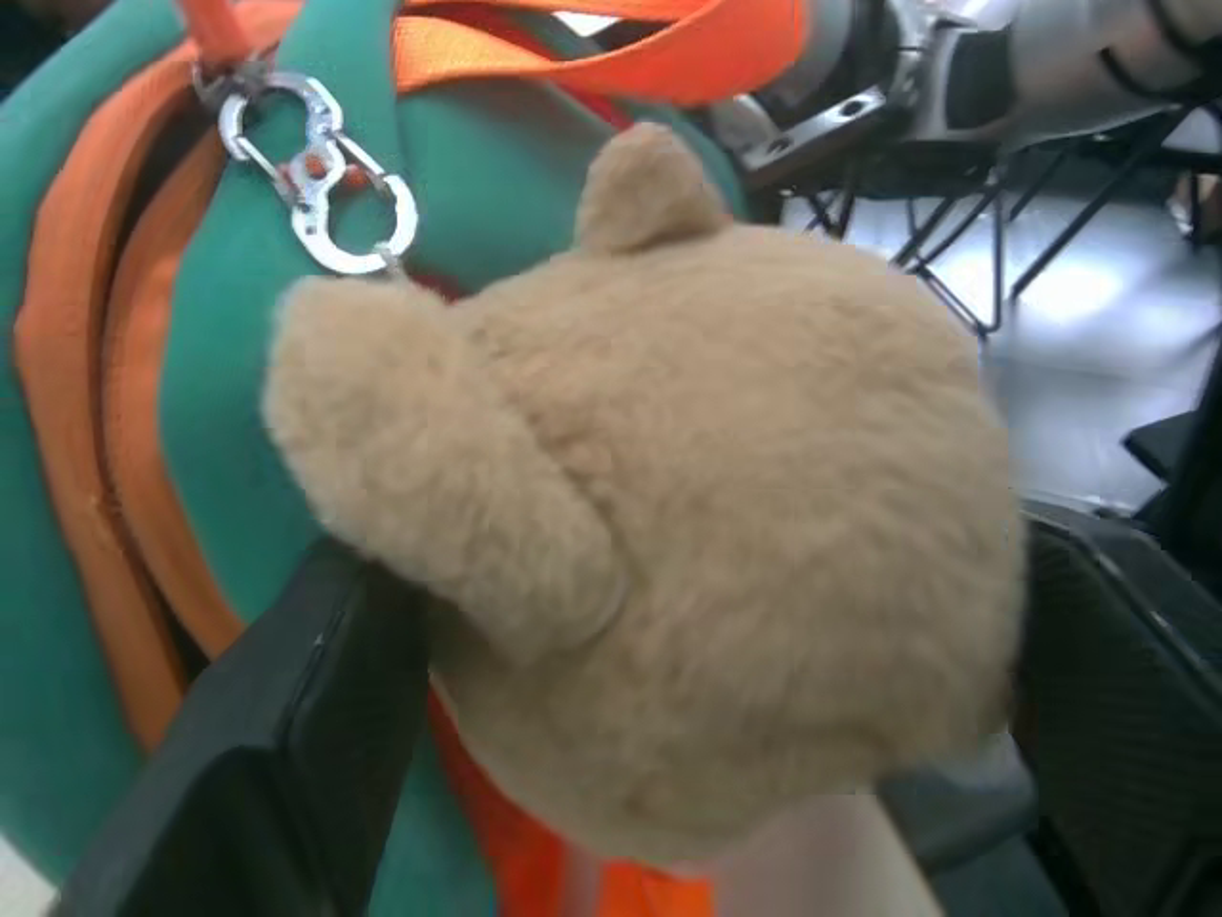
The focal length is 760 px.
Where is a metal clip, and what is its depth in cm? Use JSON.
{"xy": [316, 163], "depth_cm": 10.7}
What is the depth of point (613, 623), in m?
0.07
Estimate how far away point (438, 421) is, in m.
0.07
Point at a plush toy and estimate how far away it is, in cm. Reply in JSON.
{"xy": [728, 554], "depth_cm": 6.8}
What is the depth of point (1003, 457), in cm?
7.5
